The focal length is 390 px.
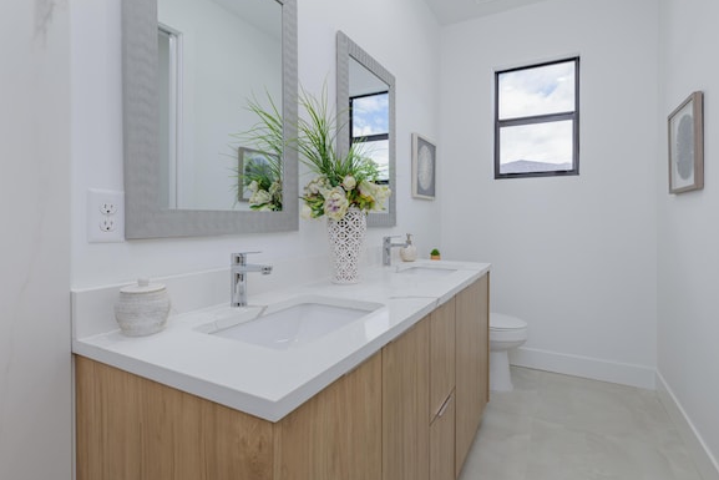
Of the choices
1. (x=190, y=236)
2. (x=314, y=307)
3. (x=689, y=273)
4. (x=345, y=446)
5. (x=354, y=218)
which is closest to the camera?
(x=345, y=446)

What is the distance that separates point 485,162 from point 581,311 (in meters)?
1.29

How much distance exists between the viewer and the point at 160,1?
98 cm

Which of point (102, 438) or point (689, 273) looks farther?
point (689, 273)

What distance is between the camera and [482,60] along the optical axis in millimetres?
3000

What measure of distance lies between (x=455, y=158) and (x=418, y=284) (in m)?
1.93

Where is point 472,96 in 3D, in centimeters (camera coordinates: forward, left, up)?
(304, -89, 112)

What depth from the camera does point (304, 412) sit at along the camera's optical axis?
1.94 feet

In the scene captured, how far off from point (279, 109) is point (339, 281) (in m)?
0.66

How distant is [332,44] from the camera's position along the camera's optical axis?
1.69 metres

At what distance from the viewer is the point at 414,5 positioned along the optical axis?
2.62 meters

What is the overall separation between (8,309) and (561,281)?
9.62 feet

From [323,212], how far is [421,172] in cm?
144

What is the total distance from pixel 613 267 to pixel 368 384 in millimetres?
2480

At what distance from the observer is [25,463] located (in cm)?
75

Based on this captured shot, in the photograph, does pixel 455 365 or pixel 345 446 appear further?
pixel 455 365

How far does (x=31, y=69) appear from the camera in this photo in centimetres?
76

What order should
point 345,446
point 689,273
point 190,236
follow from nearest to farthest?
point 345,446 → point 190,236 → point 689,273

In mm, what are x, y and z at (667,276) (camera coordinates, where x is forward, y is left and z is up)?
(2242, -1821, -215)

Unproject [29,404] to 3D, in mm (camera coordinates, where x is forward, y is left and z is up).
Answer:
(753, 636, -318)

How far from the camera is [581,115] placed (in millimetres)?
2686

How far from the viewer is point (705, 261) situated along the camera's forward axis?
5.42ft
